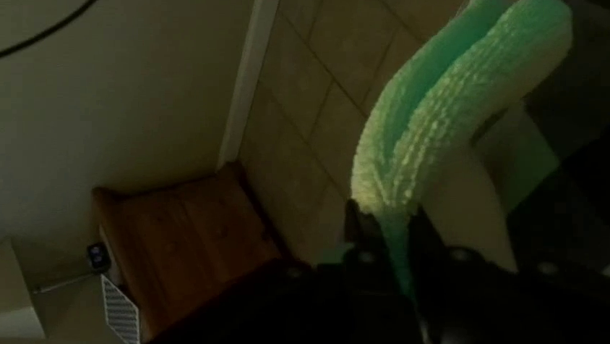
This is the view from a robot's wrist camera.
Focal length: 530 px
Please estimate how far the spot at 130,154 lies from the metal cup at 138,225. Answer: Not found.
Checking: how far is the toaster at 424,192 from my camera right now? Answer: No toaster in view.
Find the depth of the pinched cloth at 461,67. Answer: 17 centimeters.
